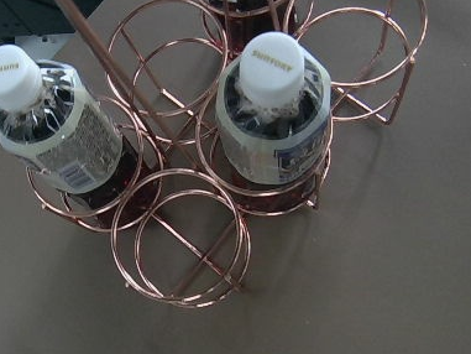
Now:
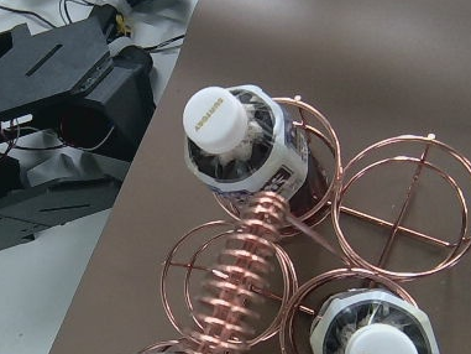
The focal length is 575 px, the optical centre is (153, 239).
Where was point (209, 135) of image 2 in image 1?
out of view
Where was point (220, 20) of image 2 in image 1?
out of view
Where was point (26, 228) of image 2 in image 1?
[8, 22]
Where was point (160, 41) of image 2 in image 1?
out of view
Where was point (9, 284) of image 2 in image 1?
out of view
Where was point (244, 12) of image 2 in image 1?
out of view
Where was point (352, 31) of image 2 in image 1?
out of view
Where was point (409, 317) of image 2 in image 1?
[313, 68]
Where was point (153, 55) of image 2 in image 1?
out of view
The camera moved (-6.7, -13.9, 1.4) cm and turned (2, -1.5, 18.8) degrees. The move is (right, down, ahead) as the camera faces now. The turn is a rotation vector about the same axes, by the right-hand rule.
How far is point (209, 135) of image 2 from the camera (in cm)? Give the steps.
In image 1: out of view, so can't triangulate
Estimated depth ≈ 28.9 cm
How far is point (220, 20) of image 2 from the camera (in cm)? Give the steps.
In image 1: out of view, so can't triangulate
Estimated depth ≈ 51.6 cm
